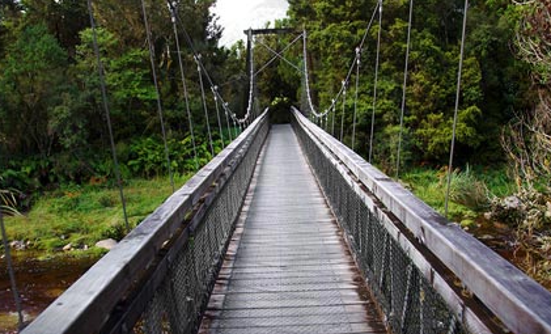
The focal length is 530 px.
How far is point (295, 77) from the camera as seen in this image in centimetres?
3109

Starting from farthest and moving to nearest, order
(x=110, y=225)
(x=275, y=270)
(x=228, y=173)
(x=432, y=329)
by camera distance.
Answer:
(x=110, y=225), (x=228, y=173), (x=275, y=270), (x=432, y=329)

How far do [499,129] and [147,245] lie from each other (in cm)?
1699

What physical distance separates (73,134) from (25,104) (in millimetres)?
1657

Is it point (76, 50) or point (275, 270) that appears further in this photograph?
point (76, 50)

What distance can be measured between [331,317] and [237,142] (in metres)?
3.63

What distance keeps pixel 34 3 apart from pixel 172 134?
21.4ft

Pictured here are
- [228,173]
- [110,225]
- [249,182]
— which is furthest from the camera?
[110,225]

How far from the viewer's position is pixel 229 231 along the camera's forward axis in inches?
156

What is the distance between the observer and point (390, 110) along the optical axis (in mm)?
17062

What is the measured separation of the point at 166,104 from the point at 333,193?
601 inches

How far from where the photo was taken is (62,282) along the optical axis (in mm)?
9085

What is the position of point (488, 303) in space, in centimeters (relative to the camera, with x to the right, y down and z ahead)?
(46, 29, 112)

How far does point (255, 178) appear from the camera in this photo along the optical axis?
299 inches

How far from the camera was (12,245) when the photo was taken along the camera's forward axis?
39.2 ft

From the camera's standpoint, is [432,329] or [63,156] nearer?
[432,329]

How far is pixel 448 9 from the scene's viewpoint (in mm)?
18542

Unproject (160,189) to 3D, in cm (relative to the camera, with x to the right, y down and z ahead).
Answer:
(-355, 69, 1620)

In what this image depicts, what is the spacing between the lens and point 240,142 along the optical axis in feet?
19.7

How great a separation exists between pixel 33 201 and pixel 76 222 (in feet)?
11.5

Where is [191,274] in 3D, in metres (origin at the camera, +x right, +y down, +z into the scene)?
(-0.36, 0.47, 2.26)

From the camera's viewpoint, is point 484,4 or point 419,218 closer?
point 419,218

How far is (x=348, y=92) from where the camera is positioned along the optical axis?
18.8 meters
